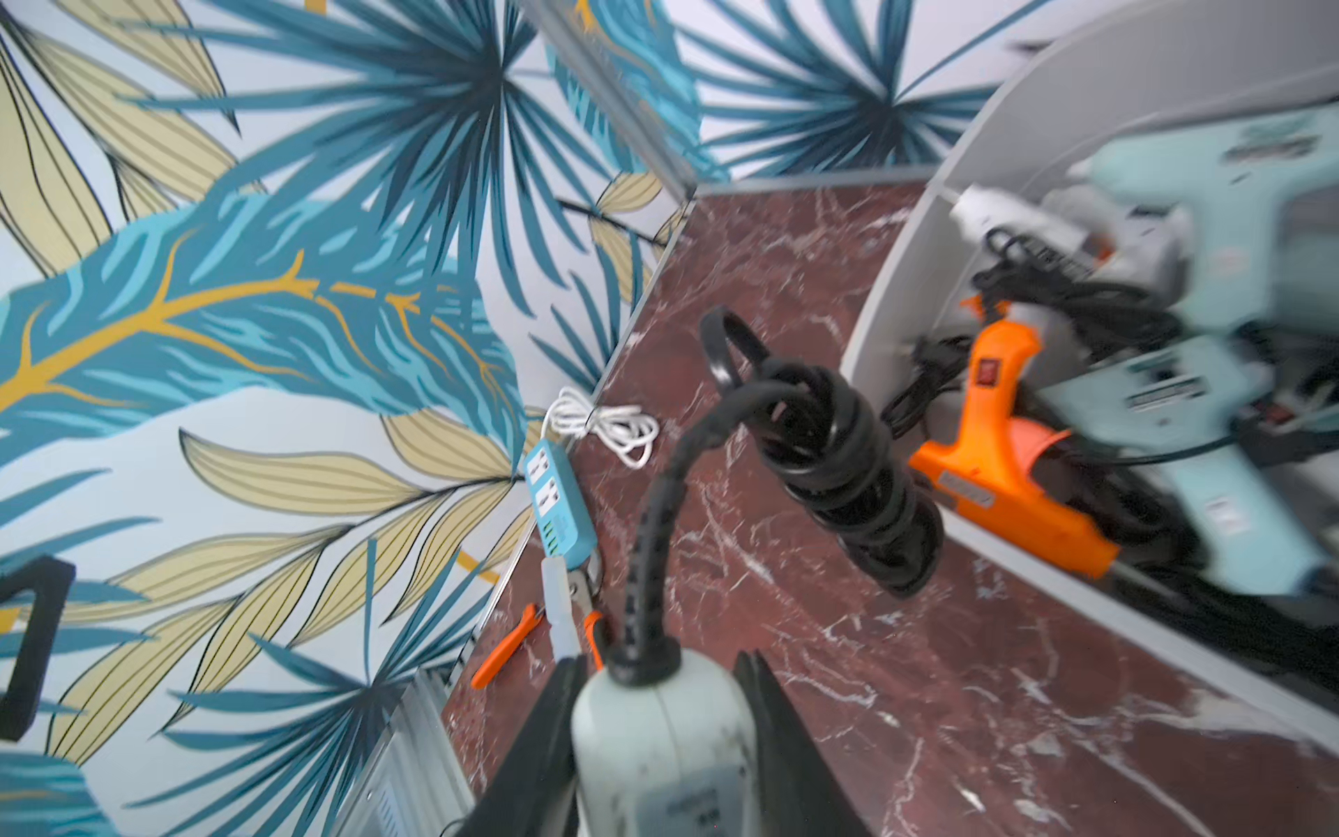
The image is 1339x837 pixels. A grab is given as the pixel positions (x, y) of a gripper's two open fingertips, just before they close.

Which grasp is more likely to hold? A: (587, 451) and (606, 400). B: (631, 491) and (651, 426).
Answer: A

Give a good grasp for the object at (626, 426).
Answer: [[589, 448], [609, 405]]

